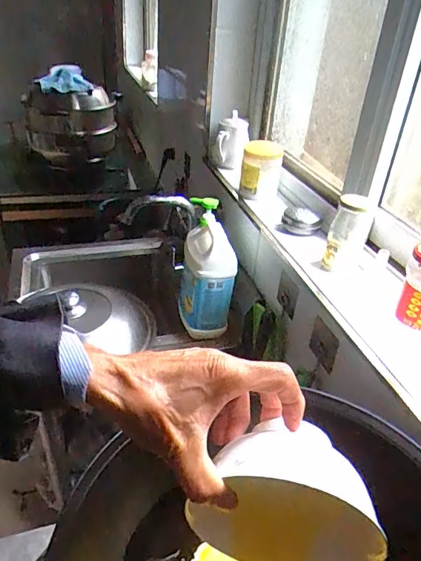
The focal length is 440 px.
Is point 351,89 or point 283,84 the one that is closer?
point 351,89

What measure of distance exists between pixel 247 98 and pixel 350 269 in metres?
0.637

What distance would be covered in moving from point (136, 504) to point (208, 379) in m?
0.201

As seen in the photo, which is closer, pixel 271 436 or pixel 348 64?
pixel 271 436

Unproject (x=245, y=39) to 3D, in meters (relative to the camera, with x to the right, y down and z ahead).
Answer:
(0.087, -0.599, 1.099)

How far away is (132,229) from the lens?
150.1 cm

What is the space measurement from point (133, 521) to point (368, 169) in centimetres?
61.1

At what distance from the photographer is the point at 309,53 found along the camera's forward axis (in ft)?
3.216

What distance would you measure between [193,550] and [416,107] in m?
0.705

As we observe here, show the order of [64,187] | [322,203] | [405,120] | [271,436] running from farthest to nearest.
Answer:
1. [64,187]
2. [322,203]
3. [405,120]
4. [271,436]

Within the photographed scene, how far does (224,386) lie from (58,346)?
0.114m

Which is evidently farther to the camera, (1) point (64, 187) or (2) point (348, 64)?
(1) point (64, 187)

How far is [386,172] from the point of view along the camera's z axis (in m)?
0.739

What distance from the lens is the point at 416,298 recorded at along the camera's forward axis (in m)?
0.534

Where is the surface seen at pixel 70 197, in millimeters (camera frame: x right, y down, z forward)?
(-596, -350, 1877)

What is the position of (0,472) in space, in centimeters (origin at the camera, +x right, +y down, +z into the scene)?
(-71.1, 65.1, 149.9)

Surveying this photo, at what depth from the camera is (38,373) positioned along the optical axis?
0.961ft

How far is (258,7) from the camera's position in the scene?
1054 millimetres

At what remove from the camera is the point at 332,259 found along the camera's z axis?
73.7 cm

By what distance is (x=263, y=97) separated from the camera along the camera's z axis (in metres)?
1.130

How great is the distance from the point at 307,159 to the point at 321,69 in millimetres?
213

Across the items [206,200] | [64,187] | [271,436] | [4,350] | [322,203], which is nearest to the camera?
[4,350]

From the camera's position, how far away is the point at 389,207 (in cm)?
80.3
